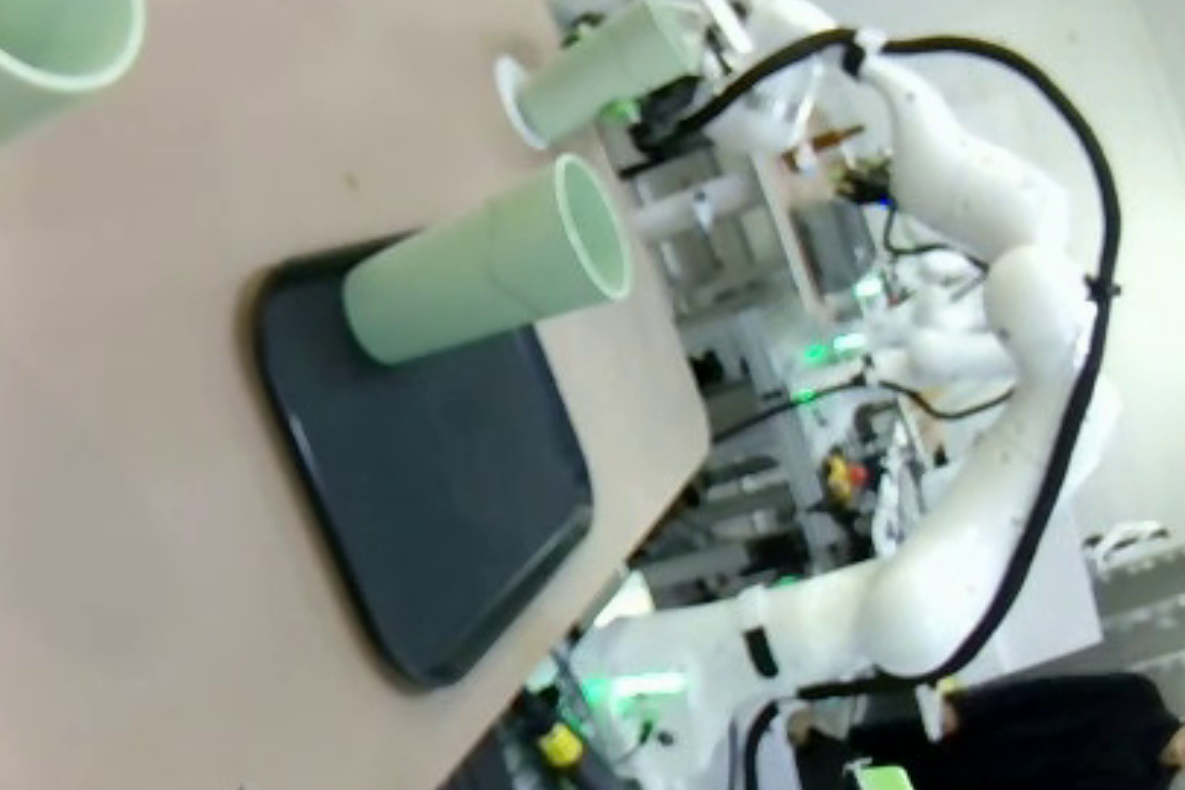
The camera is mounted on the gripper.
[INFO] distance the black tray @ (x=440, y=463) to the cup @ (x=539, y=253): 183 millimeters.
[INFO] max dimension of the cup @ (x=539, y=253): 173 millimeters.
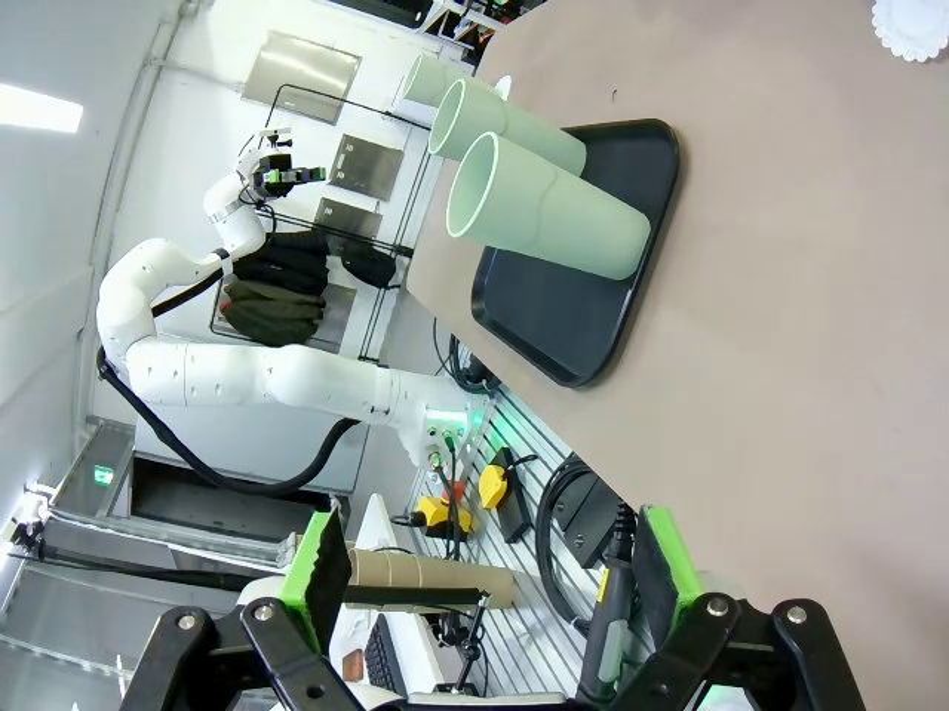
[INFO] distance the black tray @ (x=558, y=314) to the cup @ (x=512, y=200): 199 millimeters.
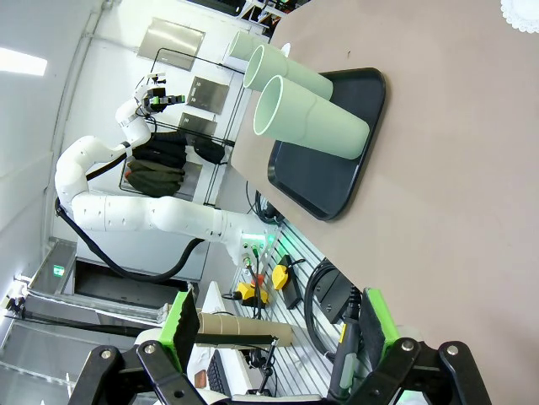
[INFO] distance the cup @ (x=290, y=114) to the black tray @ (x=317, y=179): 199 millimeters.
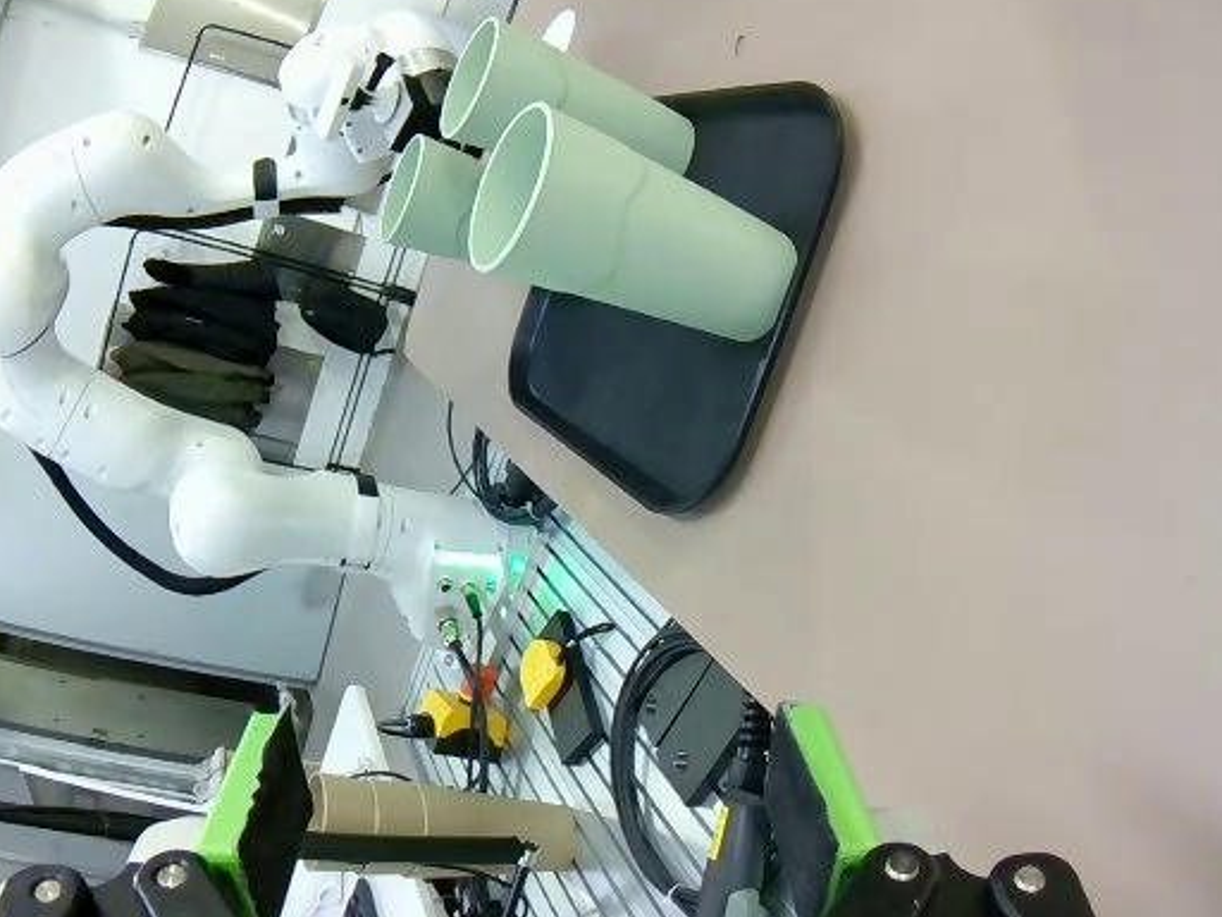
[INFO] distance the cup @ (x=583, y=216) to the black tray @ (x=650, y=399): 195 millimeters.
